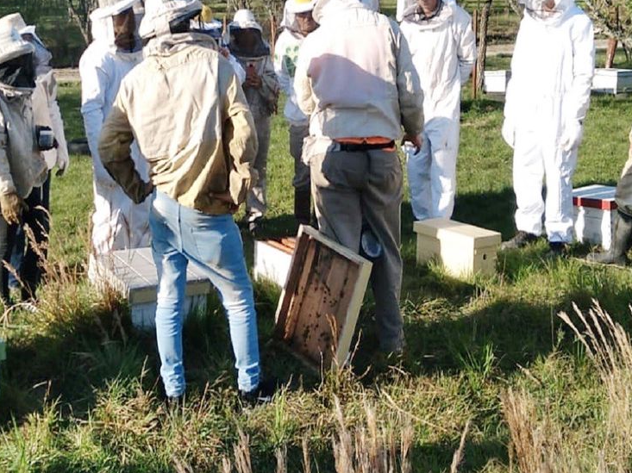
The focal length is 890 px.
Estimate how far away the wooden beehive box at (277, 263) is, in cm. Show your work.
Opposite edges: (280, 238), (280, 289)
True size ≈ 32.4 cm
Apparent size = 289 - 238 = 51 px
Distance from the camera = focal length · true size / apparent size = 890 · 32.4 / 51 = 565.4 cm
